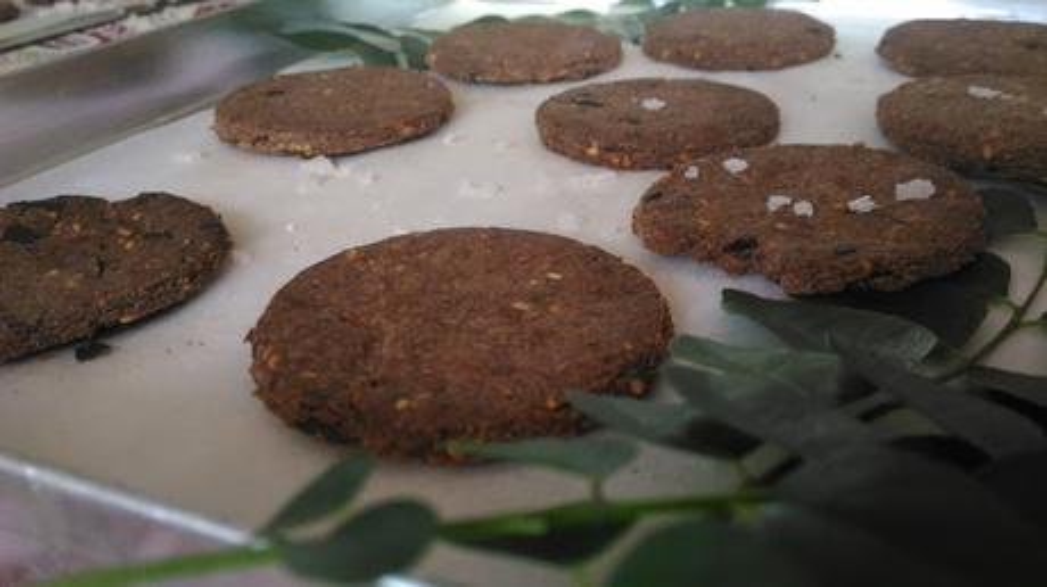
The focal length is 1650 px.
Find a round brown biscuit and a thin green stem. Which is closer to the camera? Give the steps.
Round brown biscuit: pixel (454, 337), depth ≈ 27.8 cm
Thin green stem: pixel (592, 515), depth ≈ 19.2 cm
Depths: 19.2 < 27.8
Answer: thin green stem
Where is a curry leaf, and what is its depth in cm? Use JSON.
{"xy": [834, 326], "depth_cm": 26.5}
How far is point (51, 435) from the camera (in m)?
0.267
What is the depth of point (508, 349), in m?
0.273
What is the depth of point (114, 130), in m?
0.402
